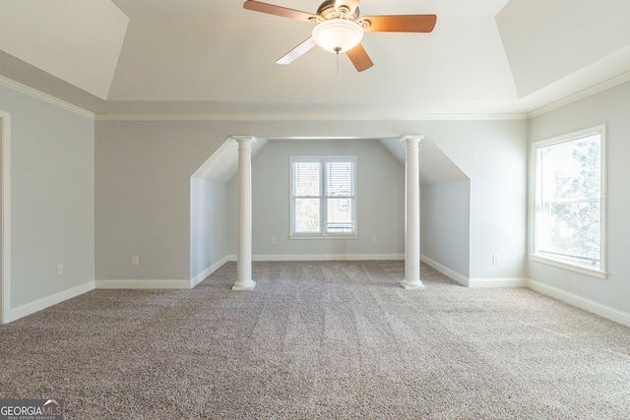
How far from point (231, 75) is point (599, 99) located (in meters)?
3.80

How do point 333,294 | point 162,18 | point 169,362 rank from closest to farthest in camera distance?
point 169,362 → point 162,18 → point 333,294

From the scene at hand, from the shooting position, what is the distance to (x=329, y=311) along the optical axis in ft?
10.4

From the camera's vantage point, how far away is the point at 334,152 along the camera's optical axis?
19.5 ft

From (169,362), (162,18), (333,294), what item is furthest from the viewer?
(333,294)

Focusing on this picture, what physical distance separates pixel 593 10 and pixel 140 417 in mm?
4123

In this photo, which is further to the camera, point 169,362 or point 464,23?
point 464,23

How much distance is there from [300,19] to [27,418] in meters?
2.91

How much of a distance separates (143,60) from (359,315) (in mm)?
3524

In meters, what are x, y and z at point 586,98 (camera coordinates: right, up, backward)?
(2.87, 1.18, -3.12)

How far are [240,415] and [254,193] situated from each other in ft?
15.3

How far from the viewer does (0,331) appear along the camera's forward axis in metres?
2.62

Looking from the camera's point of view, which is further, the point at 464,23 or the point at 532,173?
the point at 532,173

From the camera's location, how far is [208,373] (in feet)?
6.61

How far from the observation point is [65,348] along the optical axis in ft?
7.69

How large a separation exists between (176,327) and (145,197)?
198cm

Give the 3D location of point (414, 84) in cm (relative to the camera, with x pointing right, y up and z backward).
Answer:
(111, 140, -327)

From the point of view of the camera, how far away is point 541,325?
110 inches

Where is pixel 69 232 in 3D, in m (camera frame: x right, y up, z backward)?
(-2.93, -0.27, -3.51)

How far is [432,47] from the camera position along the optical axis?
3.10 m

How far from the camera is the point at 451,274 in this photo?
4.51 meters

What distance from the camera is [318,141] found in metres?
5.92

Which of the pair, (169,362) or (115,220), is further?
(115,220)
